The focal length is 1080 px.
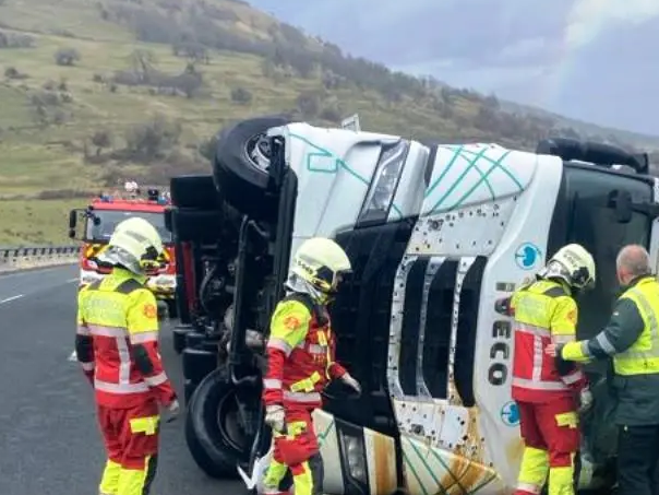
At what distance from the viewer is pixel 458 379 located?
650 cm

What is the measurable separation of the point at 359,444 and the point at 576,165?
2.26m

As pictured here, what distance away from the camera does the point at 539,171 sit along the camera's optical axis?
6.67 m

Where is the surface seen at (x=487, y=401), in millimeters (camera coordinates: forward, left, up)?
(6496, -955, -933)

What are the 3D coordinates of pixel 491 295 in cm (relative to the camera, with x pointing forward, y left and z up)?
(647, -98, -29)

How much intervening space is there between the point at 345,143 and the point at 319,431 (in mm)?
1760

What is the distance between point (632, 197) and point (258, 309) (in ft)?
8.57

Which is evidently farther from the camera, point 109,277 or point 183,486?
point 183,486

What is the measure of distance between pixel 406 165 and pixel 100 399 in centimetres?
227

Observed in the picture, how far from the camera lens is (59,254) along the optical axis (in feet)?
197

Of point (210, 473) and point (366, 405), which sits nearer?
point (366, 405)

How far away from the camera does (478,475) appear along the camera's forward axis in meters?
6.60

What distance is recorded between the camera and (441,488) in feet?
21.7

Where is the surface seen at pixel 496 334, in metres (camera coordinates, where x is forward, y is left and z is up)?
(6.49, -1.01, -0.53)

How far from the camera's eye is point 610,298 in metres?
6.98

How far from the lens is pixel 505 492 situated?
670 cm

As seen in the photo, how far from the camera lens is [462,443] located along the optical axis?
6.51 meters

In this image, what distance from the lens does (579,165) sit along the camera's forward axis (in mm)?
6941

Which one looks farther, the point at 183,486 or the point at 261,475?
the point at 183,486

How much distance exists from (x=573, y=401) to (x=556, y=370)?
23cm

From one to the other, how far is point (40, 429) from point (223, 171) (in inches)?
144
